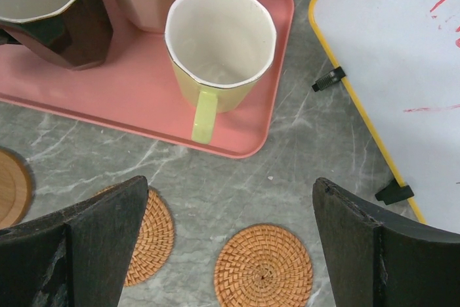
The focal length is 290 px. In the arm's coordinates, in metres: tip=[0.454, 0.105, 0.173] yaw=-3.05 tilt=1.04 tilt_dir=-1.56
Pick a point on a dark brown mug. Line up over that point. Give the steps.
Dark brown mug: at (56, 21)
Going straight down, the gripper lands at: (214, 190)
Gap right in the picture ≈ -0.119 m
Gap up in the picture ≈ 0.113 m
Picture right, in the arm's axes = (cos(yaw), sin(yaw)) = (cos(-3.05), sin(-3.05)) = (-0.996, -0.091)
Picture up, in the arm's axes = (-sin(yaw), cos(yaw)) = (0.091, -0.996)
Move = gap right × picture right + gap up × picture up = -0.119 × (-0.996, -0.091) + 0.113 × (0.091, -0.996) = (0.129, -0.102) m
New position = tip + move = (0.454, 0.105) + (0.129, -0.102) = (0.583, 0.003) m
Length of the move = √(0.129² + (-0.102)²) = 0.164 m
Already lined up (within 0.02 m)? 0.164 ≥ 0.02, so no
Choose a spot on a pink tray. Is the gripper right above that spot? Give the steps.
Pink tray: at (122, 96)
Going straight down, the gripper lands at: (214, 190)
Gap right in the picture ≈ -0.100 m
Gap up in the picture ≈ 0.098 m
Picture right, in the arm's axes = (cos(yaw), sin(yaw)) = (cos(-3.05), sin(-3.05)) = (-0.996, -0.091)
Picture up, in the arm's axes = (-sin(yaw), cos(yaw)) = (0.091, -0.996)
Move = gap right × picture right + gap up × picture up = -0.100 × (-0.996, -0.091) + 0.098 × (0.091, -0.996) = (0.109, -0.089) m
New position = tip + move = (0.454, 0.105) + (0.109, -0.089) = (0.563, 0.016) m
Length of the move = √(0.109² + (-0.089)²) = 0.141 m
Lined up (within 0.02 m)? 0.141 ≥ 0.02, so no
